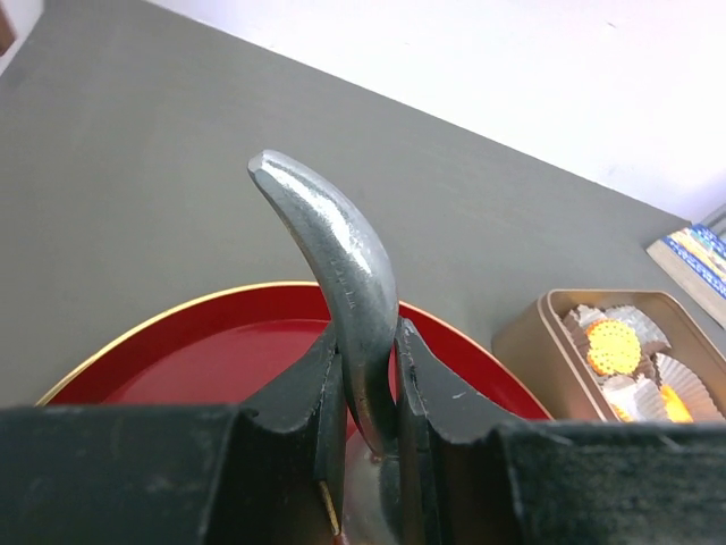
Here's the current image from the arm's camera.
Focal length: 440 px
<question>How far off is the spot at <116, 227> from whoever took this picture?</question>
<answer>Approx. 10.0 in.</answer>
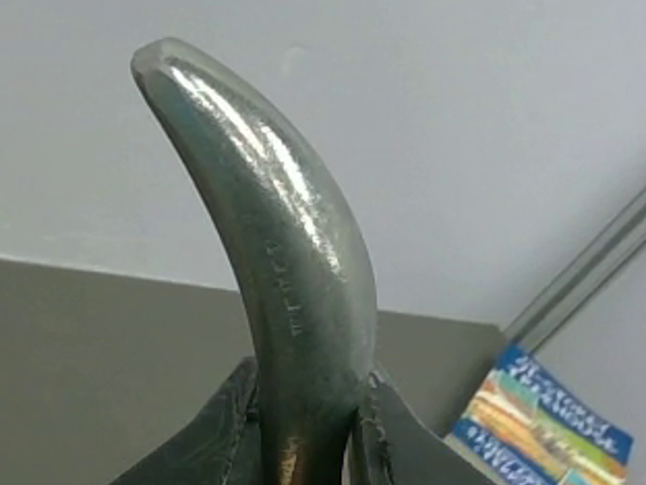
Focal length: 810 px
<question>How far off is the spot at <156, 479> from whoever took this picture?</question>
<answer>Approx. 3.5 in.</answer>
